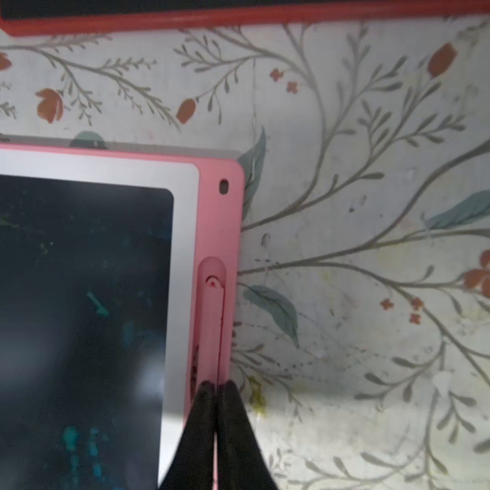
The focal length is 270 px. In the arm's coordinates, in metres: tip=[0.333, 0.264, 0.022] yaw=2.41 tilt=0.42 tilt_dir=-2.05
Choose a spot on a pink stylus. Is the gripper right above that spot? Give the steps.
Pink stylus: pixel (212, 321)
Going straight down, the gripper lands at: (222, 396)
Offset right in the image: about -0.004 m
Offset up in the image: about 0.023 m
Image right, in the arm's axes = (cos(yaw), sin(yaw)) = (cos(2.41), sin(2.41)) = (-0.744, 0.668)
Image up, in the arm's axes = (-sin(yaw), cos(yaw)) = (-0.668, -0.744)
Move = offset right * image right + offset up * image up = -0.004 * (-0.744, 0.668) + 0.023 * (-0.668, -0.744) = (-0.012, -0.020) m
Goal = tip + move = (0.333, 0.264) + (-0.012, -0.020) = (0.321, 0.244) m
Distance to move = sqrt((-0.012)^2 + (-0.020)^2) = 0.023 m
Lined up (within 0.02 m)? 0.023 >= 0.02, so no
